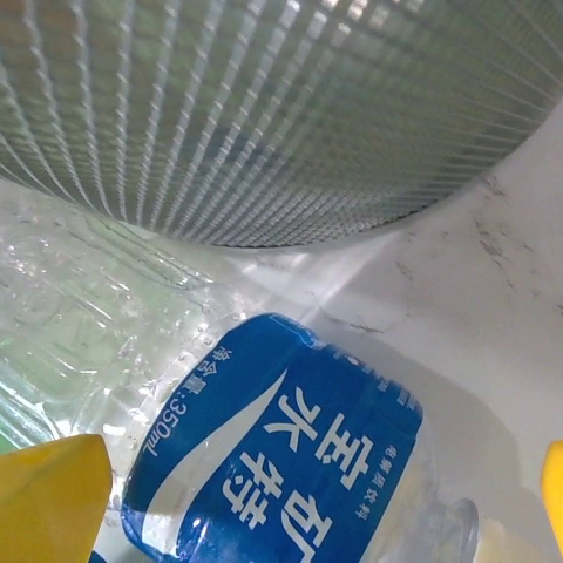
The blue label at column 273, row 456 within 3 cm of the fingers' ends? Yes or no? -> Yes
